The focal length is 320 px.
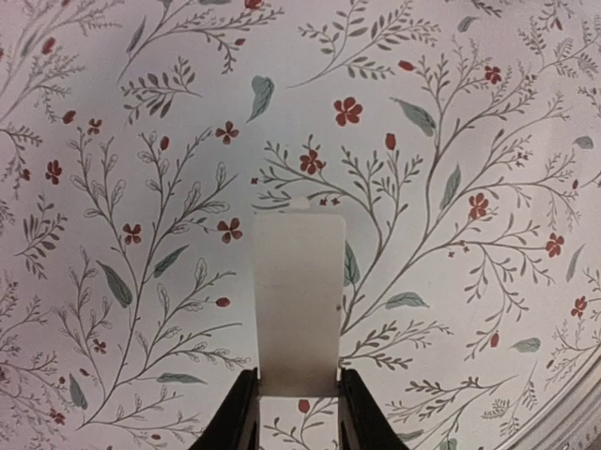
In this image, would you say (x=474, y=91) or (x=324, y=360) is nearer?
(x=324, y=360)

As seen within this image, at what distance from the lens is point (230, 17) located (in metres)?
0.168

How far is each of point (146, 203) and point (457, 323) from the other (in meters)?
0.203

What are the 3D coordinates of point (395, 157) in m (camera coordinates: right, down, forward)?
(0.055, -0.035, 0.171)

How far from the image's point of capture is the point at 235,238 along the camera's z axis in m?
0.175

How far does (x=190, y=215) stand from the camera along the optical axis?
0.175 meters

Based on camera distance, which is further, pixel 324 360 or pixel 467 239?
pixel 467 239

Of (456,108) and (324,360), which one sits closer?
(324,360)

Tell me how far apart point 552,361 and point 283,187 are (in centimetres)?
24.1

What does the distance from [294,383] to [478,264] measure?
14.0cm

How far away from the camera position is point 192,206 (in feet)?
0.573

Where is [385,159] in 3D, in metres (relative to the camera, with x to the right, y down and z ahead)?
(0.049, -0.034, 0.171)

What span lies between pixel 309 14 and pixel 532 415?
13.40 inches

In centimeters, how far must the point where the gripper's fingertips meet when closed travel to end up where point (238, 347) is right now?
9.6

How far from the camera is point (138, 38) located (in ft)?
0.556

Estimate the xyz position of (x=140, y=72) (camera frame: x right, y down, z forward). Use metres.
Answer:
(-0.099, -0.093, 0.171)

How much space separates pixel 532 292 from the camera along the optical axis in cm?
17.4

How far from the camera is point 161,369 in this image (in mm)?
180

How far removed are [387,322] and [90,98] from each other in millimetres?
236

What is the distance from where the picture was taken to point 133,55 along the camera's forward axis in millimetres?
170

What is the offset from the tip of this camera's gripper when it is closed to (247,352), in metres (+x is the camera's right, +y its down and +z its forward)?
(-0.030, 0.026, 0.086)

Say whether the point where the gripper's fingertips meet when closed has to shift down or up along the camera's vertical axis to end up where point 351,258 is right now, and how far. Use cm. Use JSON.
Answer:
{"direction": "up", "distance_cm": 3.2}

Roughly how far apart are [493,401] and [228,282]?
207 millimetres

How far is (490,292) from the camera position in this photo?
17.4 centimetres

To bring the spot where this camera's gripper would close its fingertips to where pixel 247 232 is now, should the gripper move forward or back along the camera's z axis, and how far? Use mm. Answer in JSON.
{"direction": "forward", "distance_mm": 82}
